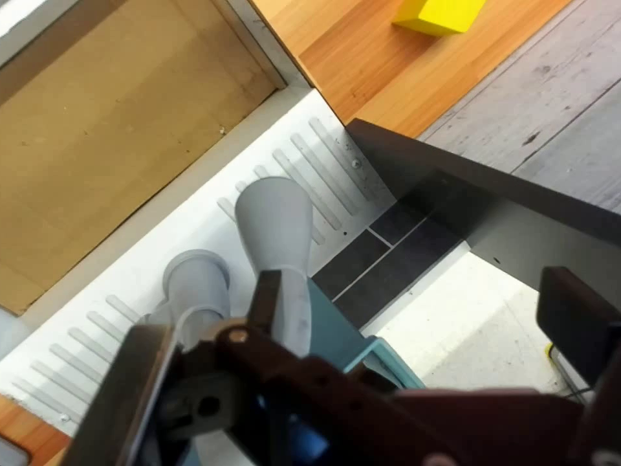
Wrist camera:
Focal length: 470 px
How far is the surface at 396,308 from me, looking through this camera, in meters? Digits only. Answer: 0.301
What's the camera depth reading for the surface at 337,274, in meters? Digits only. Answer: 0.361
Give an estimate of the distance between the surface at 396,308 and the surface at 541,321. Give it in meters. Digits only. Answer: 0.144
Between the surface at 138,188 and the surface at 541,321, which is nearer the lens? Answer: surface at 541,321
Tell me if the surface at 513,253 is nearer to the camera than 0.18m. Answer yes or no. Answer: No.
